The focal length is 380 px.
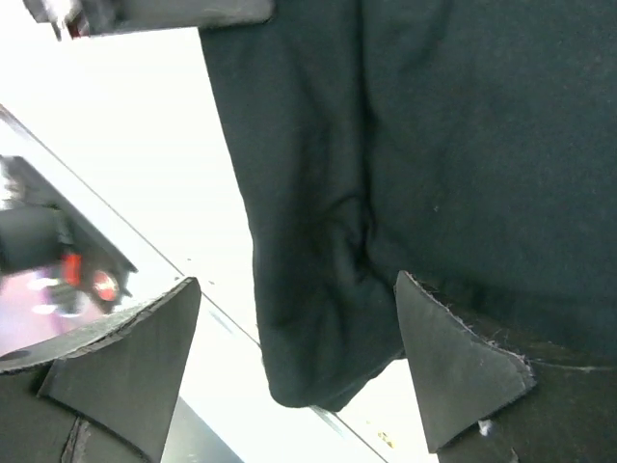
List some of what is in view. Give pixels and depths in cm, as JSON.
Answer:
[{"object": "black t-shirt", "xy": [317, 319], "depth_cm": 21.4}]

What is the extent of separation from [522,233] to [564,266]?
0.90 inches

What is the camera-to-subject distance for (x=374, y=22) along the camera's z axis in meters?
0.18

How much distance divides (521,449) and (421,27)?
0.550 ft

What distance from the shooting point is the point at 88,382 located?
0.07 meters

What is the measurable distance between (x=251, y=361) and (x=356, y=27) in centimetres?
23.9

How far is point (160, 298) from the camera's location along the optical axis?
115 mm

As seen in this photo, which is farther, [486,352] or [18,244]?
[18,244]

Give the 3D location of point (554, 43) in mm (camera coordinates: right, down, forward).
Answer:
(98, -76, 151)

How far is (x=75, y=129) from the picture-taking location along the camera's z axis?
0.35m

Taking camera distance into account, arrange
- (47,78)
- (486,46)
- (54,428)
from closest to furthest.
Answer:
(54,428) → (486,46) → (47,78)

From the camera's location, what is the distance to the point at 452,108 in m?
0.18

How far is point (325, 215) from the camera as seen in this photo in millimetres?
209

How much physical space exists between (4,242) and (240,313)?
0.22 metres

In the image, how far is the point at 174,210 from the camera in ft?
1.00

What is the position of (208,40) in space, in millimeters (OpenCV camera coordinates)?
(-49, -93, 182)

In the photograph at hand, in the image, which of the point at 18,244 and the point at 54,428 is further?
the point at 18,244

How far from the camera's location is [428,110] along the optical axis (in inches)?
7.15
